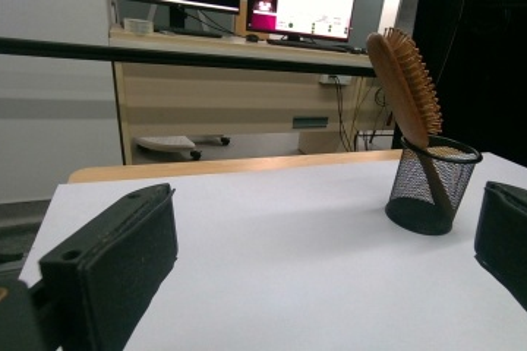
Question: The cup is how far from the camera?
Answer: roughly 340 millimeters

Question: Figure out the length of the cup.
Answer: roughly 126 millimeters

